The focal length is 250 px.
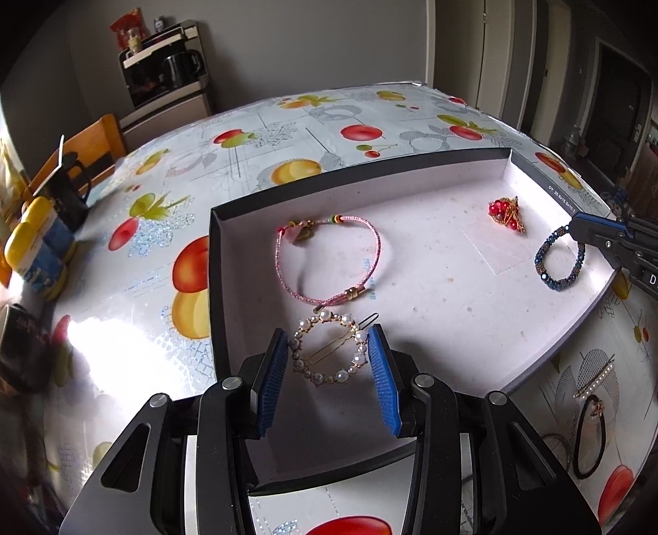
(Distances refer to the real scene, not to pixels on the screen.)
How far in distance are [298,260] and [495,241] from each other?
153 millimetres

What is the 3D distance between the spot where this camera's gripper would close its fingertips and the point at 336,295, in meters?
0.03

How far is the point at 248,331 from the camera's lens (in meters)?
0.14

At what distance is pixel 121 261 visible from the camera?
19.9 cm

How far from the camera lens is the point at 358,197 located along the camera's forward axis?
0.19 meters

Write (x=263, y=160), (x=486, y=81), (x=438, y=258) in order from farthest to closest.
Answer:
(x=486, y=81) > (x=263, y=160) > (x=438, y=258)

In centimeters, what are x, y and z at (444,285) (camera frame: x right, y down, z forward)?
(7.4, 0.9, 15.1)

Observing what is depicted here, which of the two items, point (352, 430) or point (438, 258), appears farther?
point (438, 258)

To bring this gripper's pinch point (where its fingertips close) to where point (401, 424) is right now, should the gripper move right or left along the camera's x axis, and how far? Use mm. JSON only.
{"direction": "right", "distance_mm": 21}

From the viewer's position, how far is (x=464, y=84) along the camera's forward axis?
1.50m

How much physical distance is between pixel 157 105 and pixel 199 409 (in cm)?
108.3

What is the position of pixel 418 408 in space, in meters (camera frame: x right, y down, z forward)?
(0.028, 0.042, 0.067)

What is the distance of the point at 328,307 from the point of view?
0.15m

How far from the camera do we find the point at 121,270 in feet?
0.63

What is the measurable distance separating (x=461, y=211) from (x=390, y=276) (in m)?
0.10

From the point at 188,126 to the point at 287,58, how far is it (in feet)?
3.07

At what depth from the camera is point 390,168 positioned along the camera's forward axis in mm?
181

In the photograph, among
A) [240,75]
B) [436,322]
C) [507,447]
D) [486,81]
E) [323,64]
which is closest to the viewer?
[507,447]

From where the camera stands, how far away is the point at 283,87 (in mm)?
1048

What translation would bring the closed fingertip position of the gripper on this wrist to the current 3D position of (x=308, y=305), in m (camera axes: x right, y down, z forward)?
(-0.013, -0.015, 0.022)

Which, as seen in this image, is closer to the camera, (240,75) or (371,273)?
(371,273)

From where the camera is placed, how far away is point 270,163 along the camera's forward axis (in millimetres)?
269

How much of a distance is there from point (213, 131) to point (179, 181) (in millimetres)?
175

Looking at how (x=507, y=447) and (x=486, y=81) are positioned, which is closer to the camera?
(x=507, y=447)

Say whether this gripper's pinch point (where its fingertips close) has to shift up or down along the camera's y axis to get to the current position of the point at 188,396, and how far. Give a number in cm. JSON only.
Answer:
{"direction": "down", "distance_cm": 4.0}

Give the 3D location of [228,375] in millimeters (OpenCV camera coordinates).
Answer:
(-45, 46, 100)

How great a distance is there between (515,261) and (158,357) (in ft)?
0.88
